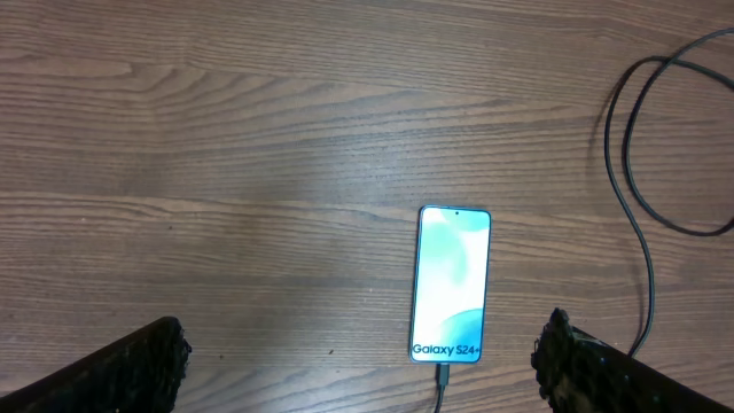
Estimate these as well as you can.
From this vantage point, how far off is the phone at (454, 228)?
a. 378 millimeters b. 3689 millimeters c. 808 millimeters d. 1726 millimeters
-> a.
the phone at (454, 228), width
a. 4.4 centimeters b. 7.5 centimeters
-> b.
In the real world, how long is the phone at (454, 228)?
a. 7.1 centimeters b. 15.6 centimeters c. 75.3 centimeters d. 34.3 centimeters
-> b.
